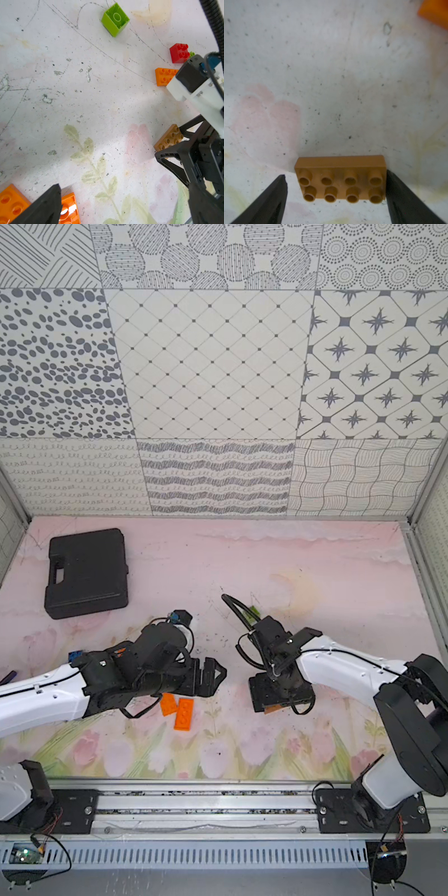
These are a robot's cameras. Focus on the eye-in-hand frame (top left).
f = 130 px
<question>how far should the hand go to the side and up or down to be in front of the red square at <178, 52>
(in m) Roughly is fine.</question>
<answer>0.11 to the right and 0.07 up</answer>
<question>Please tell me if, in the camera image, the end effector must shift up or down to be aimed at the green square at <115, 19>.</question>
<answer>up</answer>
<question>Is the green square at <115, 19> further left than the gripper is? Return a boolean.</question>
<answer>true</answer>
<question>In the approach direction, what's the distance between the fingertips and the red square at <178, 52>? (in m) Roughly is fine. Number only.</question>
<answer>0.24</answer>
